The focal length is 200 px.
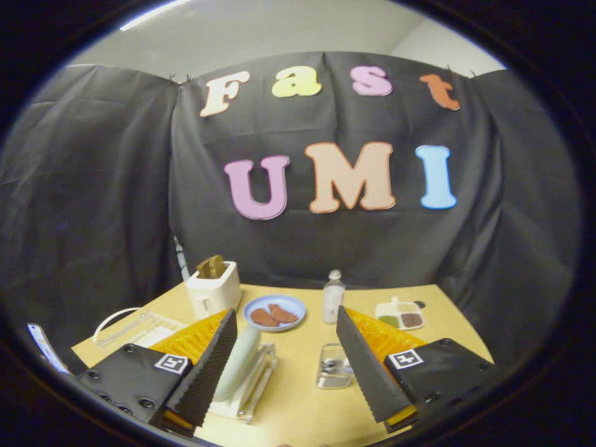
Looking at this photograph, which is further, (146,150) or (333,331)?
(146,150)

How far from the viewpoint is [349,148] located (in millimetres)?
780

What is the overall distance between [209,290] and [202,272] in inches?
4.04

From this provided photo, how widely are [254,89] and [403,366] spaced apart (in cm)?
114.6

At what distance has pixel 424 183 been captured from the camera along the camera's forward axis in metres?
0.720

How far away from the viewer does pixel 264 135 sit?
2.720 feet

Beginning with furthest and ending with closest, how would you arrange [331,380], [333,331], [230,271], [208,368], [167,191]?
[167,191] > [230,271] > [333,331] > [331,380] > [208,368]

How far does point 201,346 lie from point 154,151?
3.523 ft

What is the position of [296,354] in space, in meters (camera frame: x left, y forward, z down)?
(0.000, 0.406, 0.374)

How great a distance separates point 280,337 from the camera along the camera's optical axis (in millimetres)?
479

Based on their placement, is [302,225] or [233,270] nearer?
[233,270]

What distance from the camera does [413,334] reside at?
16.52 inches

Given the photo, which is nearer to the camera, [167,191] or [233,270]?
[233,270]

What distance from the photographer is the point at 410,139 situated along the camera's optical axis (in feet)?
2.329

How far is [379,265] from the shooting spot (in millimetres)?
818

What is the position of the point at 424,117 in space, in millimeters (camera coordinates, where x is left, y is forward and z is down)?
(-586, 668, -567)

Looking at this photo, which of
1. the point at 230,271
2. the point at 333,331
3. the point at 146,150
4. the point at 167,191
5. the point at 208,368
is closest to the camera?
the point at 208,368

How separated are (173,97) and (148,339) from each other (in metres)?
1.344

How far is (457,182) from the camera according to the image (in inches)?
25.99

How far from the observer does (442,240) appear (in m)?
0.695

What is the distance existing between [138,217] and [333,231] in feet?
2.885

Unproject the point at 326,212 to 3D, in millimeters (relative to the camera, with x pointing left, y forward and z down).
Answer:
(-121, 847, -53)

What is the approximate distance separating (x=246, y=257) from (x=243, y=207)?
0.280 m
